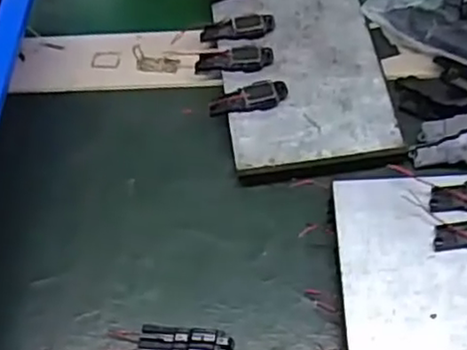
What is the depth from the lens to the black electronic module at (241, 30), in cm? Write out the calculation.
Edge pixels: (199, 35), (274, 23)
Actual size across the line of sight ≈ 4.1 cm
Size in the image = √((274 − 199)² + (35 − 23)²) = 76 px
Focal length ≈ 670 px
Depth = focal length × actual size / size in the image = 670 × 4.1 / 76 = 36.1 cm
